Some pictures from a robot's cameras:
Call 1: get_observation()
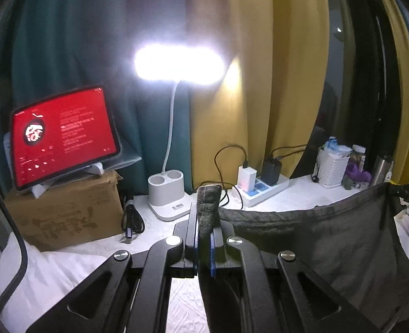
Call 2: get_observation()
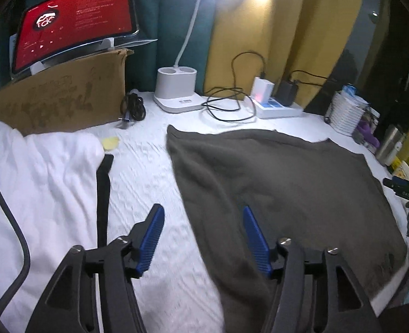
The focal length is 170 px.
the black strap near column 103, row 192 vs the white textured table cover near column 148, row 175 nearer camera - the black strap
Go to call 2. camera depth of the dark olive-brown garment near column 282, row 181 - 230 mm
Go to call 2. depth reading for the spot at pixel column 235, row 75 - 366 mm
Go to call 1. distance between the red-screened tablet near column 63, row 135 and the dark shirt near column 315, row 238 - 419 mm
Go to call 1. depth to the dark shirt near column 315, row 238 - 147 mm
